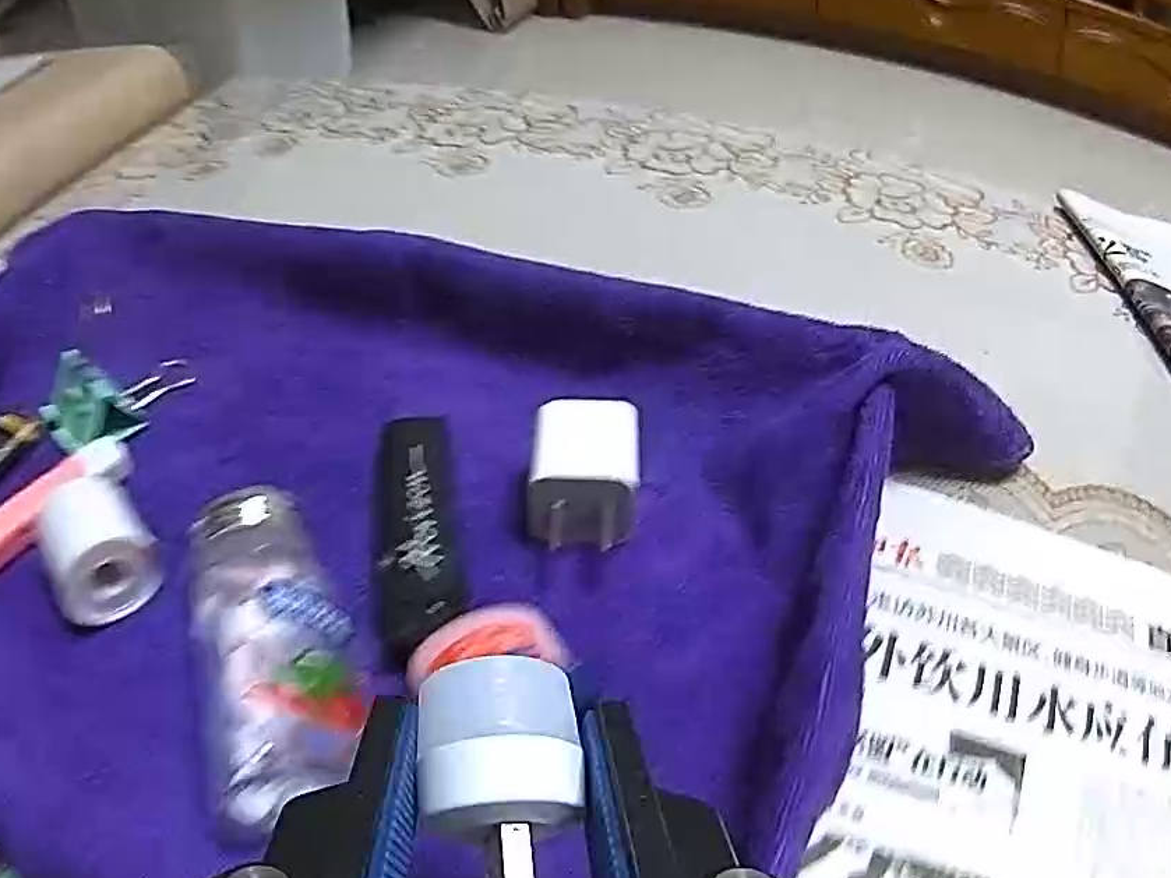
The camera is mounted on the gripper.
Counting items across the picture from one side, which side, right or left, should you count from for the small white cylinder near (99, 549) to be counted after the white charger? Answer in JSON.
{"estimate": "right"}

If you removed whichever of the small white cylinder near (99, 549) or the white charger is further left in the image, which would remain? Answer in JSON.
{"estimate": "the white charger"}

